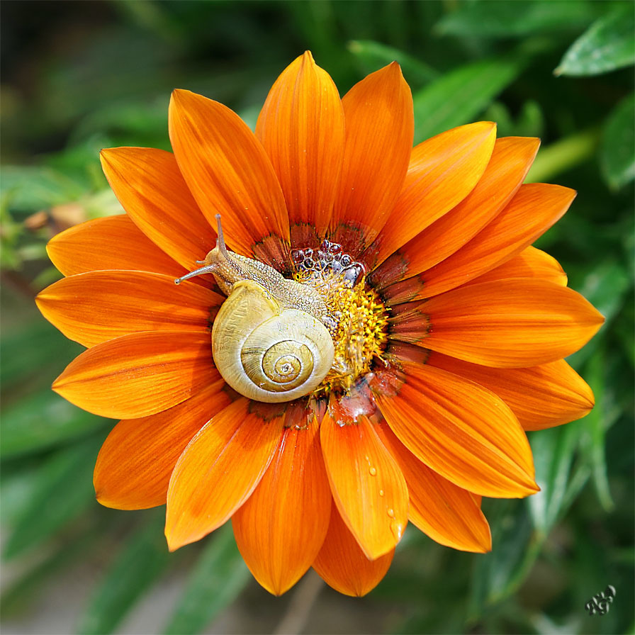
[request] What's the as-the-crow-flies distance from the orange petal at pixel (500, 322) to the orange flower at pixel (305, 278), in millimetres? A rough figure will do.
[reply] around 29 mm
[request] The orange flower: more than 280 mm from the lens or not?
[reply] no
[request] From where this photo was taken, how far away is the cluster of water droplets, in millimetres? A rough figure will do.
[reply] around 137 mm
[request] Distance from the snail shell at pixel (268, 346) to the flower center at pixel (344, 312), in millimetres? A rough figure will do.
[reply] around 19 mm
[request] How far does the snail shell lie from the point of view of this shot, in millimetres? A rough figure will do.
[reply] around 120 mm
